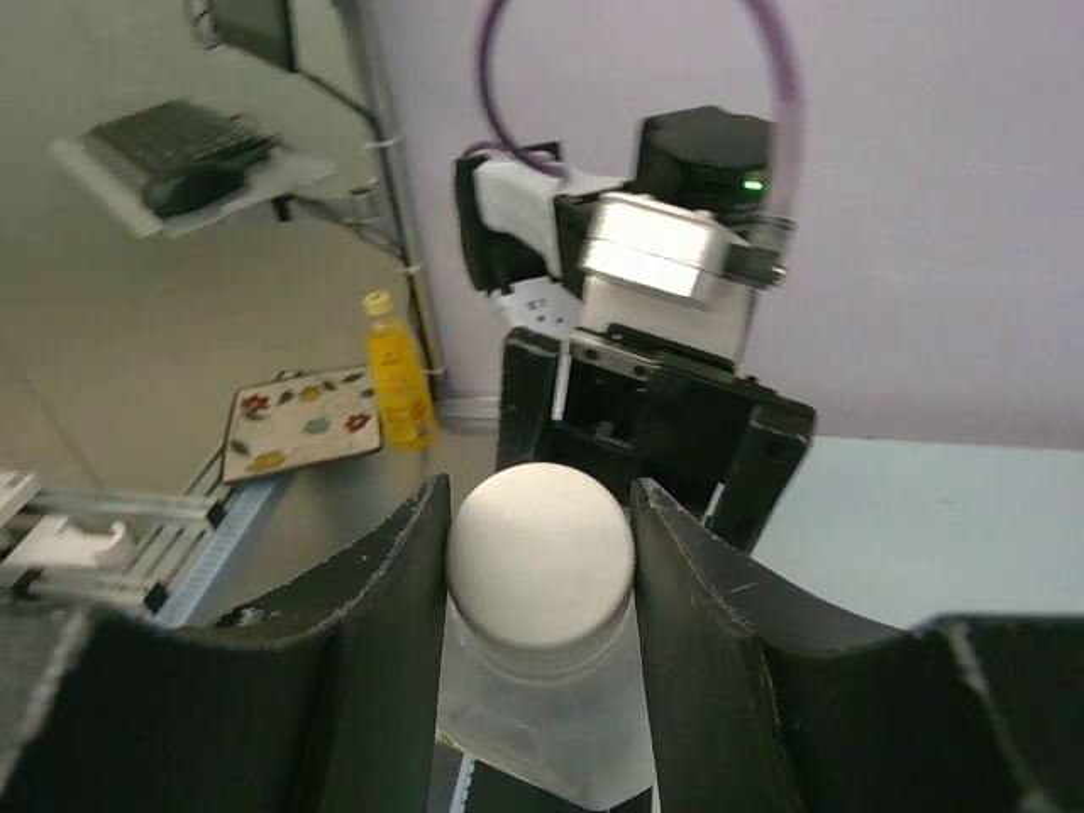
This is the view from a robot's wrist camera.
Reading the photo row by row from the bottom, which of the large bottle at (532, 639) or the small orange bottle at (400, 385) would you reach first?
Answer: the large bottle
Under the convention that brightness falls off with distance from the lens in a depth image, which object shows up more brightly, the small orange bottle at (400, 385) or the large bottle at (532, 639)?
Answer: the large bottle
